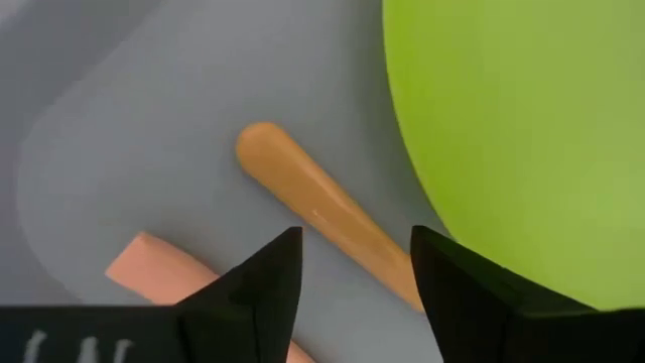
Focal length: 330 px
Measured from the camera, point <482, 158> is 0.127 m away.
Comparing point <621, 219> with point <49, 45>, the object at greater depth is point <621, 219>.
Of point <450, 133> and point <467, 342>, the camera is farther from point <450, 133>.
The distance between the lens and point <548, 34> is 0.129 m.
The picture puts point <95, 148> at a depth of 0.116 m.
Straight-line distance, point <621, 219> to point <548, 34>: 0.086 m.
